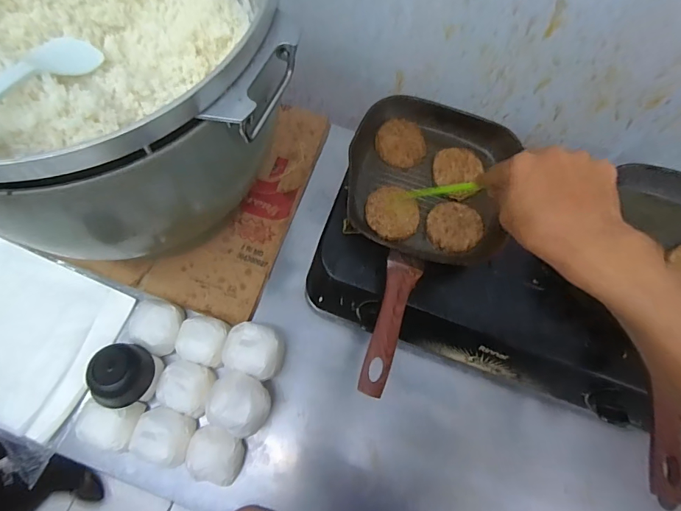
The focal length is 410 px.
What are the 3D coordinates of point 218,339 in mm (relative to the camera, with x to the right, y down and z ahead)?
(-187, 127, 612)

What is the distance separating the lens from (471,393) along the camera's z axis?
0.70 m

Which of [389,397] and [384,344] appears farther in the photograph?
[389,397]

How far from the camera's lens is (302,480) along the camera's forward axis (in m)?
0.62

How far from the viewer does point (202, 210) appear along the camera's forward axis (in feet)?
2.07

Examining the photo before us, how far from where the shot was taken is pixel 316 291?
64.5cm

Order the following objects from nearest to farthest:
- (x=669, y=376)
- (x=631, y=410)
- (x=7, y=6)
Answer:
(x=669, y=376) → (x=7, y=6) → (x=631, y=410)

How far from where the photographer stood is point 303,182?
0.76 meters

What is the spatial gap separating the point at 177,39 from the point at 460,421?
2.373ft

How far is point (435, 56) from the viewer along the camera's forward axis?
2.826ft

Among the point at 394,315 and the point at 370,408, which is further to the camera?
the point at 370,408

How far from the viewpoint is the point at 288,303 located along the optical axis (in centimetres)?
69.3

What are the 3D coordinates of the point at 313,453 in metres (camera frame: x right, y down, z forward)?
(-0.042, 0.305, 0.631)

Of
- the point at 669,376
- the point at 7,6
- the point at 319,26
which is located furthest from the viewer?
the point at 319,26

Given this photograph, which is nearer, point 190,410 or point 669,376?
point 669,376

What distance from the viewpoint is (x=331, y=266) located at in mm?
610

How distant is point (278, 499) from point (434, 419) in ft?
0.89

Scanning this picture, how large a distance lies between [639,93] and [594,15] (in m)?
0.19

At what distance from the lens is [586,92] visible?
83.2 cm

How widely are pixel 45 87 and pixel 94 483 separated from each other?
4.194 feet

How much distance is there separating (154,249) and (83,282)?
0.14 metres

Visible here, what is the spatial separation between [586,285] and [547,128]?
72.6 cm

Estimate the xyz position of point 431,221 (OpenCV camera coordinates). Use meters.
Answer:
(0.127, -0.049, 0.594)
